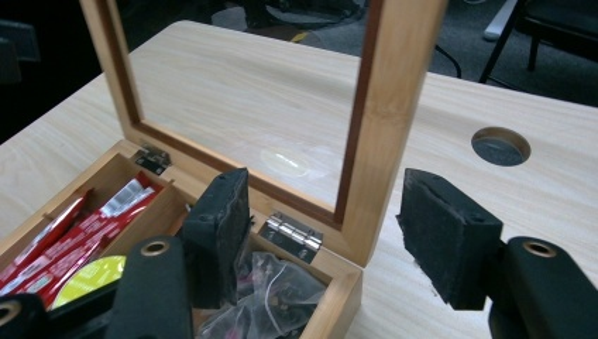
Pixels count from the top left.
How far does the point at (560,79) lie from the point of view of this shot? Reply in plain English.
It's roughly 45.9 in from the lens.
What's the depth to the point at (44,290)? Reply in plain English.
Around 7.4 in.
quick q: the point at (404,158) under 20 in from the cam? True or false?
True
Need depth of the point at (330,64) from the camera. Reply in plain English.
The camera is 16.0 in from the point at (330,64).
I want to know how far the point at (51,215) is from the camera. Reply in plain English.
Maybe 8.9 in.
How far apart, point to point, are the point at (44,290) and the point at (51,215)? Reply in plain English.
2.4 in
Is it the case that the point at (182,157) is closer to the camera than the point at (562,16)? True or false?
True
